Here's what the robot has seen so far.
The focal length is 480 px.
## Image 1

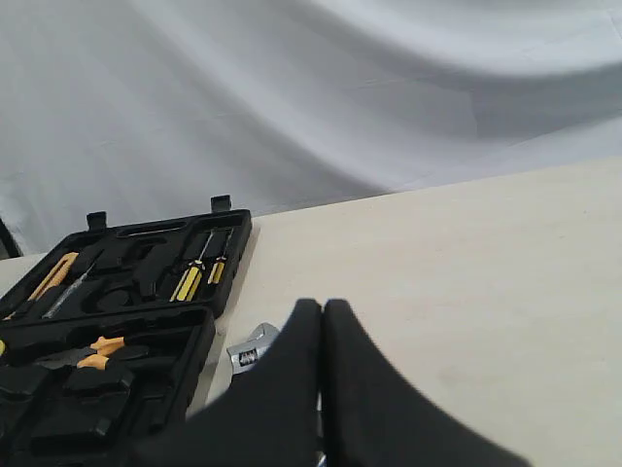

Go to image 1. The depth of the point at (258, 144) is 77 cm.
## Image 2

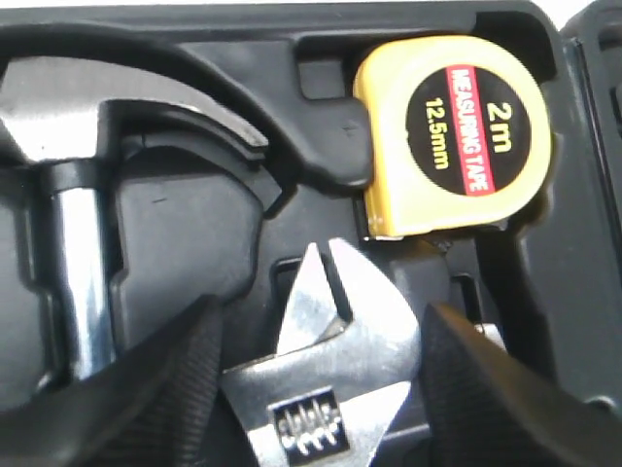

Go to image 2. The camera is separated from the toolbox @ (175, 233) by 13 cm.
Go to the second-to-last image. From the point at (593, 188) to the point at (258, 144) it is 47 cm.
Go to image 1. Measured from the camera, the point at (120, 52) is 73 cm away.
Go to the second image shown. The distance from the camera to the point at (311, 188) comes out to 14 cm.
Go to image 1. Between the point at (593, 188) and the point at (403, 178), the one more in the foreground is the point at (593, 188).
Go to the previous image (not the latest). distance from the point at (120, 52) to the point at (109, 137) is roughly 14 cm
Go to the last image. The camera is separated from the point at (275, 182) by 15 cm.
